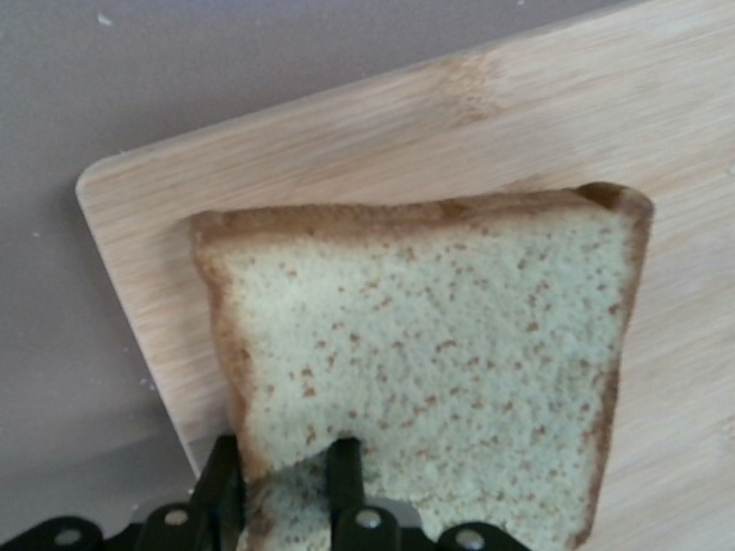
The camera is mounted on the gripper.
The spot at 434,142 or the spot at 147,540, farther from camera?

spot at 434,142

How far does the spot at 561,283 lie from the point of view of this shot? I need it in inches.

6.2

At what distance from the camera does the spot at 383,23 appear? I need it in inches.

6.1

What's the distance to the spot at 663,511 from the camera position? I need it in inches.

9.0

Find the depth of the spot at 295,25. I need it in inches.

5.8

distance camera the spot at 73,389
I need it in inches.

6.2

